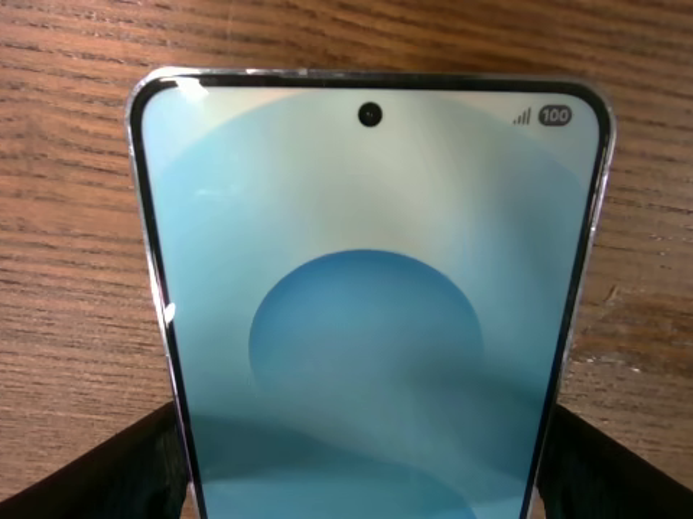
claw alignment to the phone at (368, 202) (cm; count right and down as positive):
[0.0, -4.9]
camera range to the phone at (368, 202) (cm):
6.9
